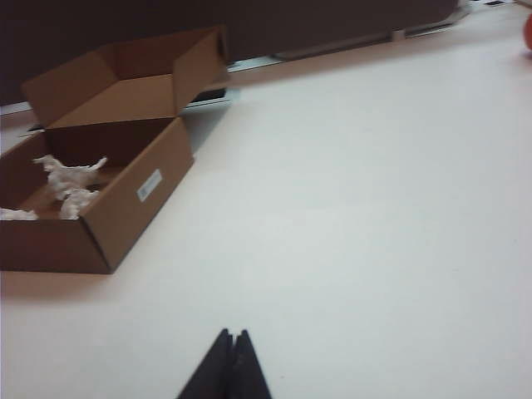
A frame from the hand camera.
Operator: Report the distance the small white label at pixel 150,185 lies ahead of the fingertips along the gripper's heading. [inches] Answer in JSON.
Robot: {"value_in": 10.3}
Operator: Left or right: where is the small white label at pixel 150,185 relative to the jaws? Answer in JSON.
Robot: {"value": "left"}
